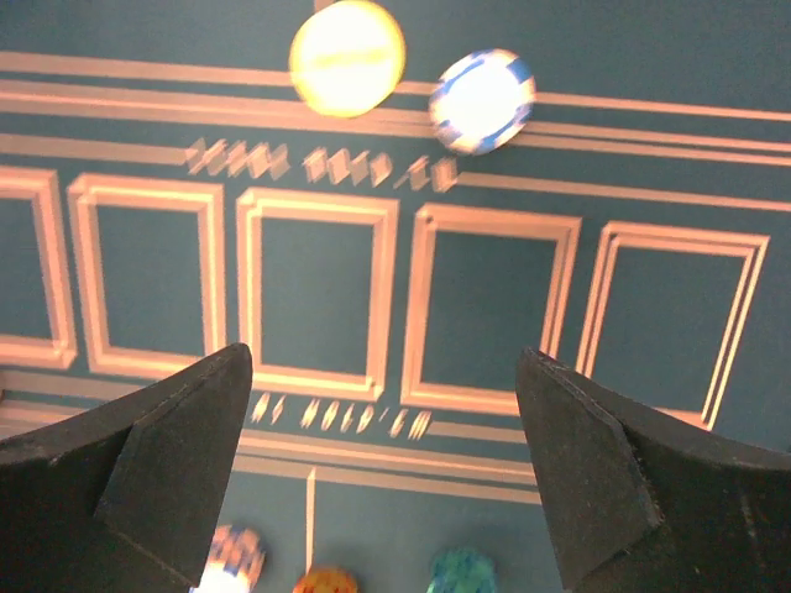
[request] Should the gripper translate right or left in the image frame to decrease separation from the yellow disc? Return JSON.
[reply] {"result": "left"}
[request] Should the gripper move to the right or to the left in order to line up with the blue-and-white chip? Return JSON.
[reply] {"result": "right"}
